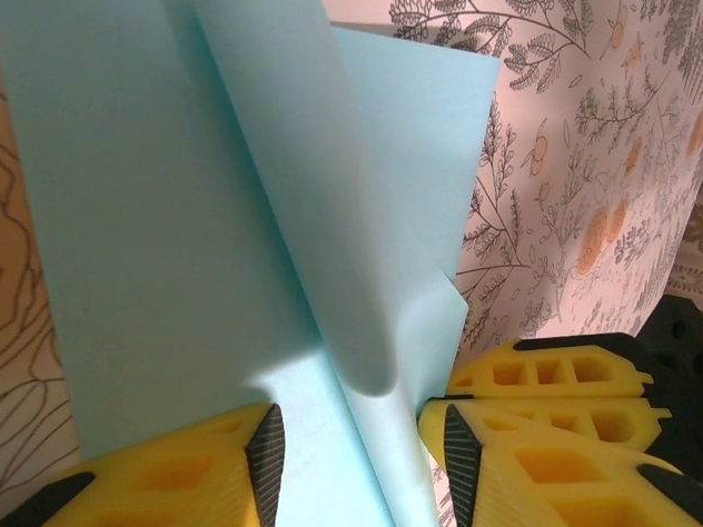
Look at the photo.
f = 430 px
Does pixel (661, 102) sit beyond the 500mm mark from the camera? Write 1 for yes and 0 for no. 0
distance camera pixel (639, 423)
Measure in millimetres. 112
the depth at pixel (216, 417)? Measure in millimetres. 83
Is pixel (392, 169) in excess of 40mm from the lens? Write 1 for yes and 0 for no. 1
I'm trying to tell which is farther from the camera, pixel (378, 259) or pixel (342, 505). pixel (342, 505)
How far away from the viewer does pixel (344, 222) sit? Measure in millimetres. 85
